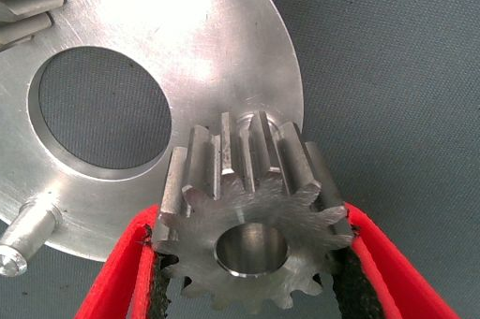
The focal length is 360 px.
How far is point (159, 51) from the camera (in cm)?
11.0
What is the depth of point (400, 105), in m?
0.12
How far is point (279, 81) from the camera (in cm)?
11.1
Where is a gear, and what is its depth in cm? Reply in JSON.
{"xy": [250, 222], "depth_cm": 7.3}
